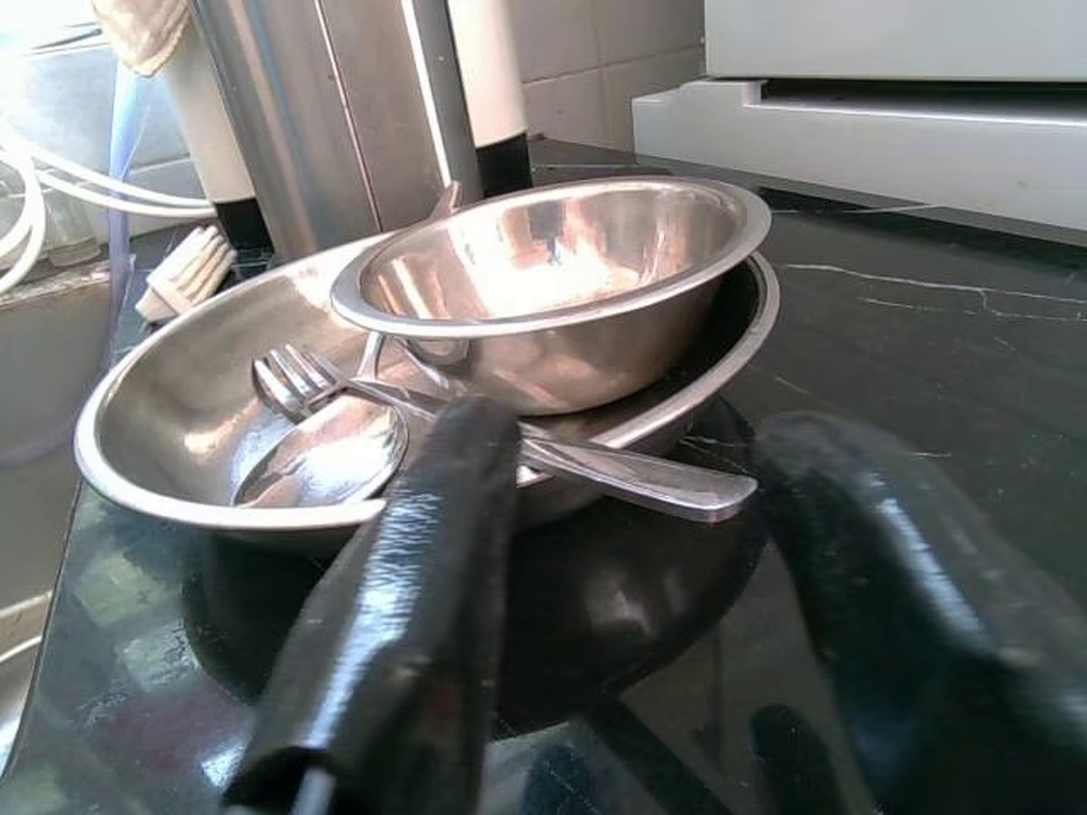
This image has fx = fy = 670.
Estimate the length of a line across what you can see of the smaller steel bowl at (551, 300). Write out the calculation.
True span: about 8.5 cm
Edges: (389, 335), (744, 260)
Span in the image = sqrt((744 - 389)^2 + (335 - 260)^2) = 363 px
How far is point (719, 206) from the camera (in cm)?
20.3
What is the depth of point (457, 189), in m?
0.34
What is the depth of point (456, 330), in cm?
15.4
